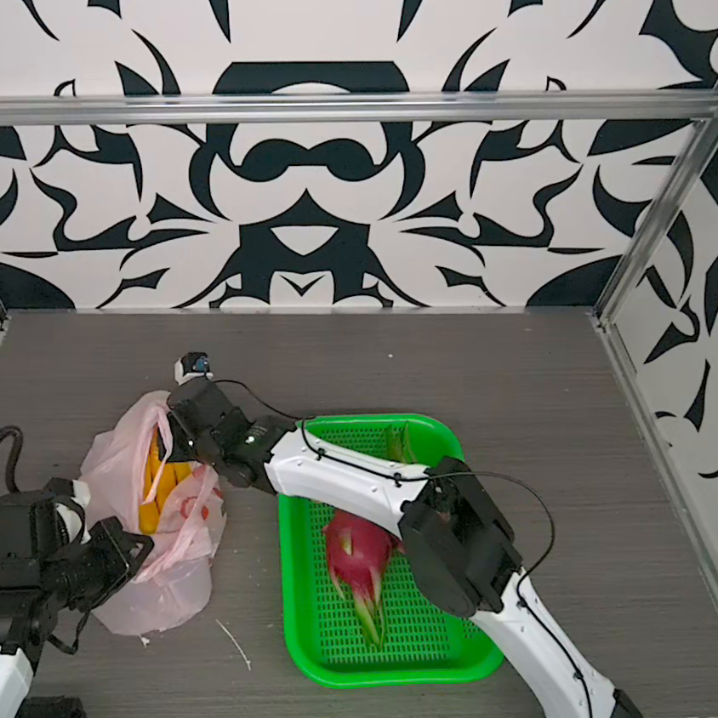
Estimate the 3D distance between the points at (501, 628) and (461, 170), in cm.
75.0
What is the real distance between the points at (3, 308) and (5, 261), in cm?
12.3
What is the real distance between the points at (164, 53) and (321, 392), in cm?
57.7
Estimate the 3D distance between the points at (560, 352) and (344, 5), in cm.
72.3
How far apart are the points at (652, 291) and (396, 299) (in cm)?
45.4
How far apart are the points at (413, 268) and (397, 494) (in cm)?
70.9
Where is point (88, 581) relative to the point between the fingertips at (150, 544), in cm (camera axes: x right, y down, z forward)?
-4.2, 0.6, -12.5
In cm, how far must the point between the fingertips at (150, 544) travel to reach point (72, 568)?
14.7
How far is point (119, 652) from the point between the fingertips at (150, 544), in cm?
16.8
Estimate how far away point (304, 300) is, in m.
1.272
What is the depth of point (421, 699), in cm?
80.8
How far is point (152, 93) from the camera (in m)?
0.954
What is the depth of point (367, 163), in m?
1.061
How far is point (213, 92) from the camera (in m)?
0.958
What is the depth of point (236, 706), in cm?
80.4
